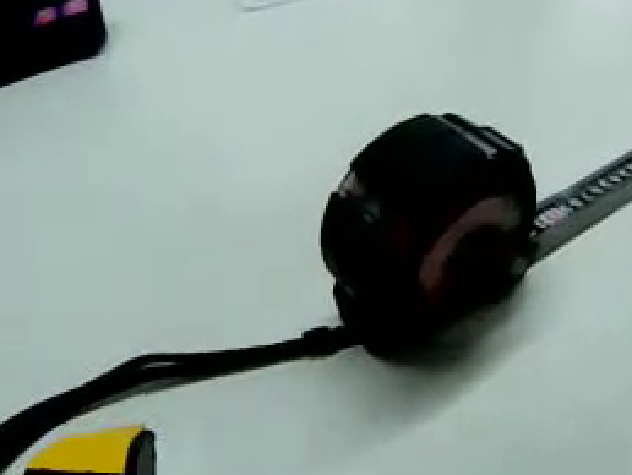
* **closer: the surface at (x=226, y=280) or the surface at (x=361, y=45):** surface at (x=226, y=280)
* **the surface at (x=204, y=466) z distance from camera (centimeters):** 18.4
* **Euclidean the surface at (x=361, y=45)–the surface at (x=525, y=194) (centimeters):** 32.2
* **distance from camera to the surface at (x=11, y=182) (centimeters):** 33.7
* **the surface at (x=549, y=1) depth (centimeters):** 56.6
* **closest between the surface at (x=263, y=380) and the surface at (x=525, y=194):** surface at (x=525, y=194)
